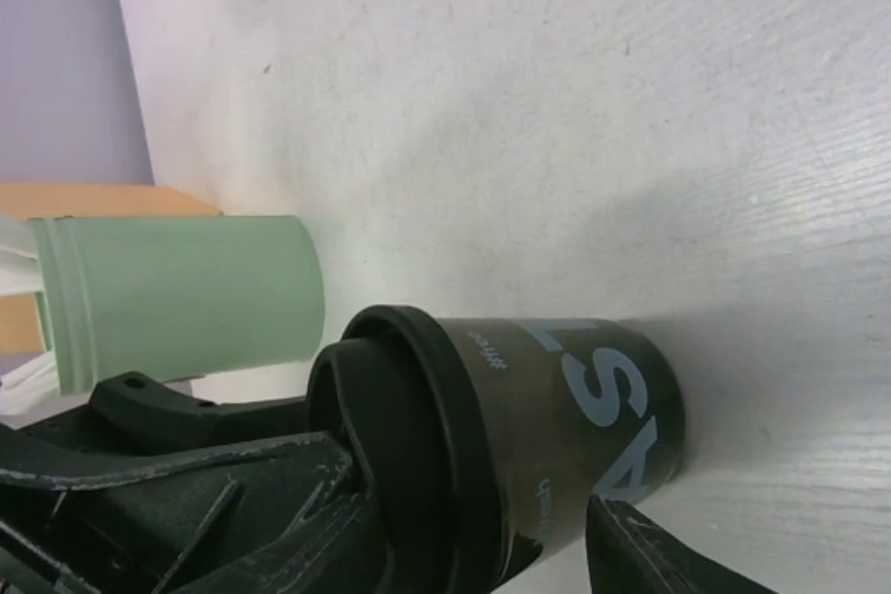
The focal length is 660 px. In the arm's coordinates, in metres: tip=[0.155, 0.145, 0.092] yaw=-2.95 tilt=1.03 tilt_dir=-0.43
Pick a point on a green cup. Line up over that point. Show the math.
Green cup: at (171, 298)
Where the gripper would land: (481, 455)
Gap right in the image ≈ -0.301 m
Gap up in the image ≈ -0.021 m (as if seen from straight overhead; perspective puts the point's pixel above the landing spot)
Image right, in the arm's axes = (cos(yaw), sin(yaw)) = (cos(-2.95), sin(-2.95)) = (-0.982, -0.190)
Image up, in the arm's axes = (-sin(yaw), cos(yaw)) = (0.190, -0.982)
Move = gap right × image right + gap up × image up = -0.301 × (-0.982, -0.190) + (-0.021) × (0.190, -0.982) = (0.292, 0.078) m
Target = tip + move = (0.155, 0.145) + (0.292, 0.078) = (0.447, 0.223) m
Length of the move = √(0.292² + 0.078²) = 0.302 m
Lined up before the move (within 0.02 m)? 0.302 ≥ 0.02, so no
